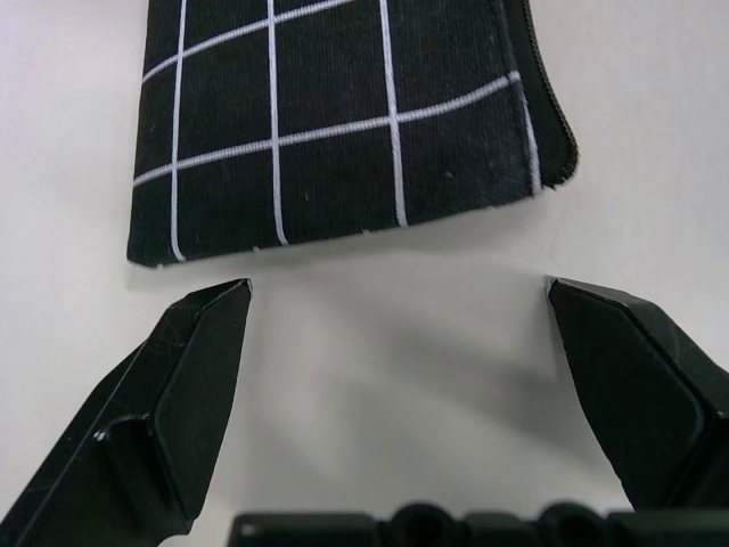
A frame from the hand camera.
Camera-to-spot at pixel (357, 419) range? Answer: I'd estimate 4.5 inches.
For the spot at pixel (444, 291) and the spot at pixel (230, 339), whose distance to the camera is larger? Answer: The spot at pixel (444, 291) sits farther back.
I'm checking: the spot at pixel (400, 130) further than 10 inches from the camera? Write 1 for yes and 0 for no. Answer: 0
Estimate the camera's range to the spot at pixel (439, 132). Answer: 4.1 inches from the camera.
